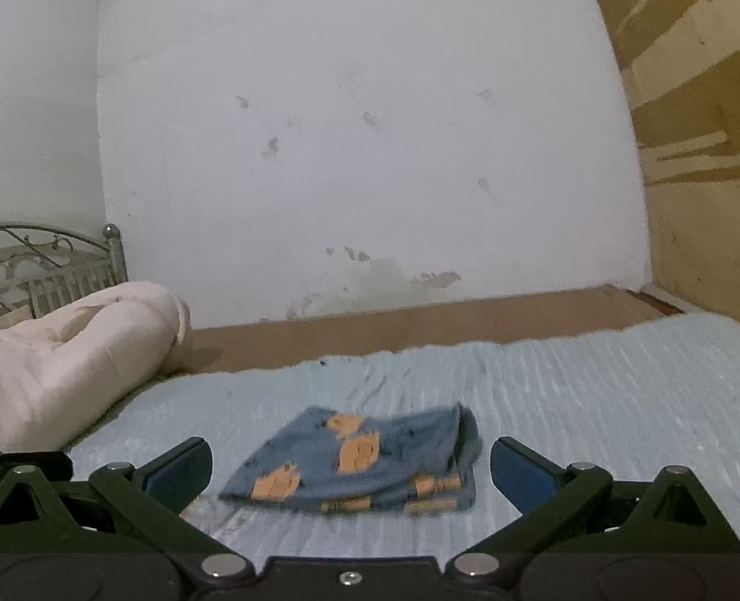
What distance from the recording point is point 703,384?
1.366 ft

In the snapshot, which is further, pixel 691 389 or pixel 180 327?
pixel 180 327

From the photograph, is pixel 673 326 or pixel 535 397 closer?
pixel 535 397

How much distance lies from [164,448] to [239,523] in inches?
10.65

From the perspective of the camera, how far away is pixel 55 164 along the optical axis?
152.4 centimetres

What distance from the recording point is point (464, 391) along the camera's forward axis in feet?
1.830

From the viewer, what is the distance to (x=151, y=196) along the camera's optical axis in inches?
70.30

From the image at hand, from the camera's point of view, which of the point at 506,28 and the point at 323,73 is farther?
the point at 323,73

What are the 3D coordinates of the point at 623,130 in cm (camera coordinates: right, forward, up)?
(91.6, 127.9, 63.0)

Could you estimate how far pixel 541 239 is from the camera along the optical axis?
1435mm

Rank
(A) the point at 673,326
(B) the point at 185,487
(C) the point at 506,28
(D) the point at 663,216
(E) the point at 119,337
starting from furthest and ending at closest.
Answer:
(C) the point at 506,28, (D) the point at 663,216, (E) the point at 119,337, (A) the point at 673,326, (B) the point at 185,487

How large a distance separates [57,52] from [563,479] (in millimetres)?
2487

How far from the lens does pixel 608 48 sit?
1.227m

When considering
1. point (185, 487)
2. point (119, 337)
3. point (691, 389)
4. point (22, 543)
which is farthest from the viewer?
point (119, 337)

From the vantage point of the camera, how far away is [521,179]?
1.416 meters

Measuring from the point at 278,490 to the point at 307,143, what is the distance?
144.0cm

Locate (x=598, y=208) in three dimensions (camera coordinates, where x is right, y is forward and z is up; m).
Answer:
(0.813, 1.359, 0.339)

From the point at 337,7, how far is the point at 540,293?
4.445ft

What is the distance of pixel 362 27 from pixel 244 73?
52.5 centimetres

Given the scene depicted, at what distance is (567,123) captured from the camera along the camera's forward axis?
1.333 meters

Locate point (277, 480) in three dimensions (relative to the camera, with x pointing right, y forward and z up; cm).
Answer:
(-9.1, 39.2, -17.7)

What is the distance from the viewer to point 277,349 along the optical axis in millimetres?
1248

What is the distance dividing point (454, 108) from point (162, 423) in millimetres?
1356
